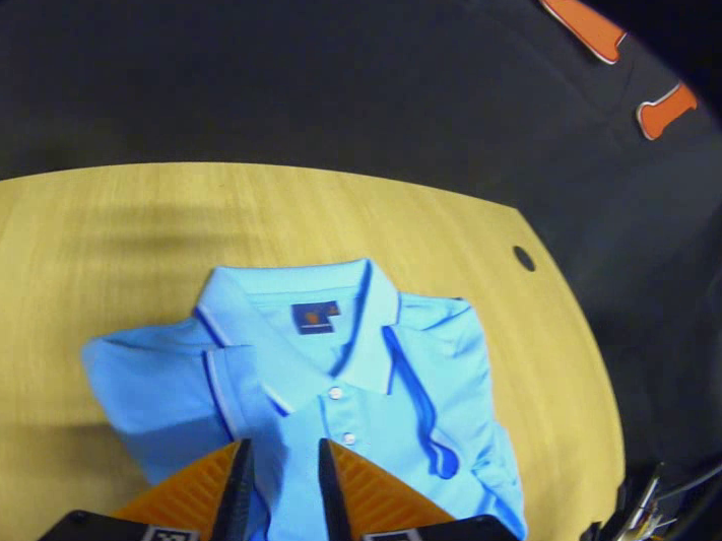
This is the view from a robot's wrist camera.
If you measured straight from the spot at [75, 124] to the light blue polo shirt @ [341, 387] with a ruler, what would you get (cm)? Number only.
34.5
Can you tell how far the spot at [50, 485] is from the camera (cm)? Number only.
7.8
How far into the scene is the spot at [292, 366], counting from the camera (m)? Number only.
0.207
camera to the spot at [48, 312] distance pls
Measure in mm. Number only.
147
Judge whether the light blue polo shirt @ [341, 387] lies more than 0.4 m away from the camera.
nope
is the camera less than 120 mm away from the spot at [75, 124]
nope
